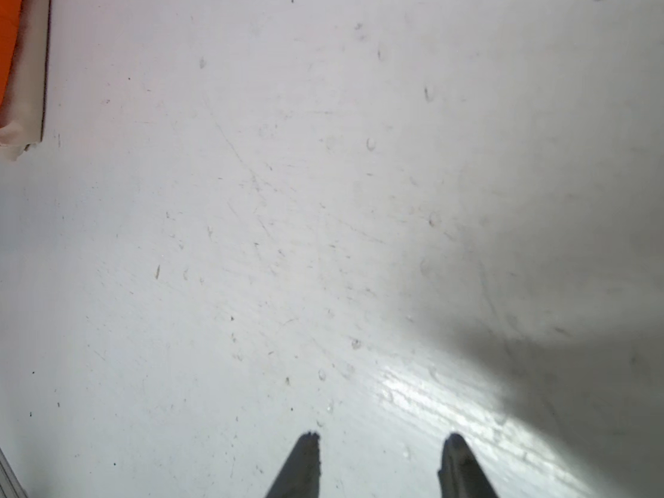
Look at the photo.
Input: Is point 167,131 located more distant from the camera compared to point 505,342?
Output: Yes.
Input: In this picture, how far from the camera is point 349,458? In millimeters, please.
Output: 145
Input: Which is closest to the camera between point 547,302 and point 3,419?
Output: point 547,302
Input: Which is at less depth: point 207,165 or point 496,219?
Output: point 496,219
